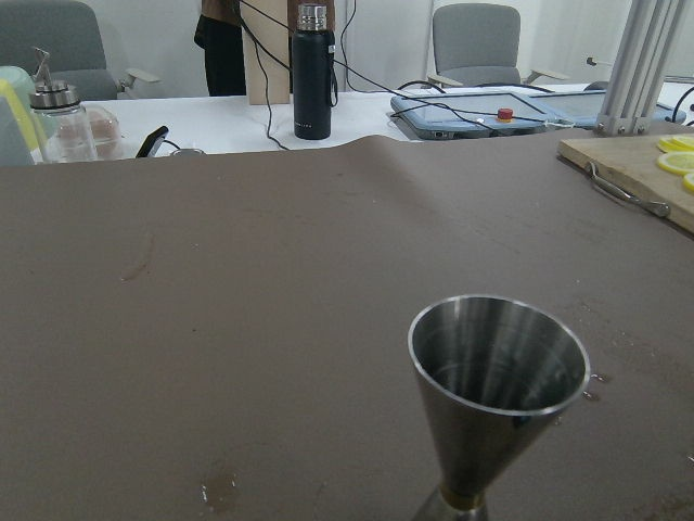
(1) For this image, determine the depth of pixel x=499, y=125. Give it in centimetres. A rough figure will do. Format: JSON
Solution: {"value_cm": 96}
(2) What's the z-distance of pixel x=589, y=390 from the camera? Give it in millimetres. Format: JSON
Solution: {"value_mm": 283}
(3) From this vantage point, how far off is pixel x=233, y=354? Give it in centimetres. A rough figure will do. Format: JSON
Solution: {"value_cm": 30}
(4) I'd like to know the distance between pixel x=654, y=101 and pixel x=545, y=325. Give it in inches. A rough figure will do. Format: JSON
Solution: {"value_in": 26}
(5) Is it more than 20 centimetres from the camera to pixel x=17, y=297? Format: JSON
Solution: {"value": true}
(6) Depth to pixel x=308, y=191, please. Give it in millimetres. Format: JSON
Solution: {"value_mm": 499}
